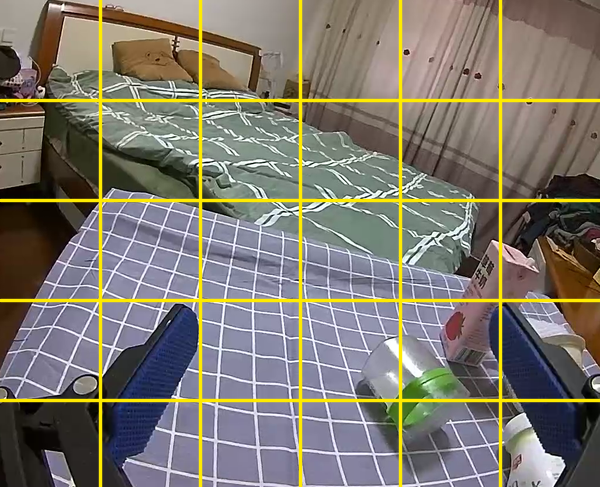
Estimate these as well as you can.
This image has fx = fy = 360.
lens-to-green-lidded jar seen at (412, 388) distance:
0.22 meters
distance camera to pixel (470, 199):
1.95 meters
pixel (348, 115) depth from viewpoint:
3.11 meters
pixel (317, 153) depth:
1.77 meters
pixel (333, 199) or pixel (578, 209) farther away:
Pixel (578, 209)
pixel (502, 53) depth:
2.31 meters
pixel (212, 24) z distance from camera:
2.23 meters
